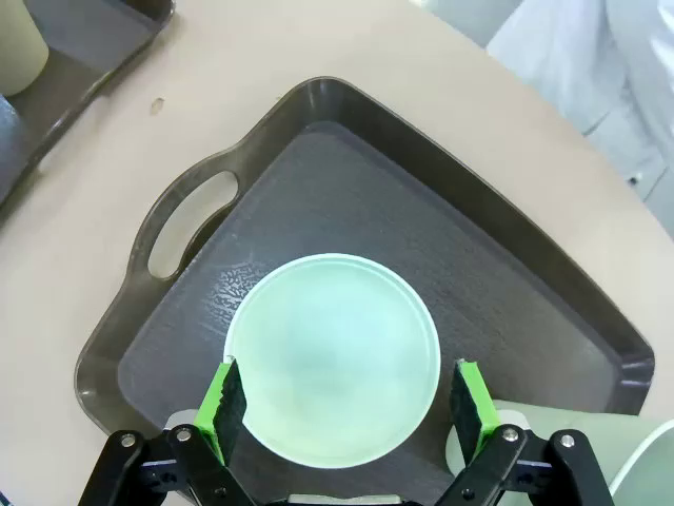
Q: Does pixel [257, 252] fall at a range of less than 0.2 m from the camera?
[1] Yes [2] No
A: 2
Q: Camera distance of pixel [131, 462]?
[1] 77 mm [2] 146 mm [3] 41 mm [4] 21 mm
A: 1
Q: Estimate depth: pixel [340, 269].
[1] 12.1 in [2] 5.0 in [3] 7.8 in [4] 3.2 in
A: 3
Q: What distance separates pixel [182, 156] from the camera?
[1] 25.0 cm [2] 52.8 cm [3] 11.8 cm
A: 1
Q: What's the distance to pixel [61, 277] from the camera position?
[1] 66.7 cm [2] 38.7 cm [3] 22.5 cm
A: 3
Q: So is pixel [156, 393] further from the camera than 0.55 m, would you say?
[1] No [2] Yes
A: 1
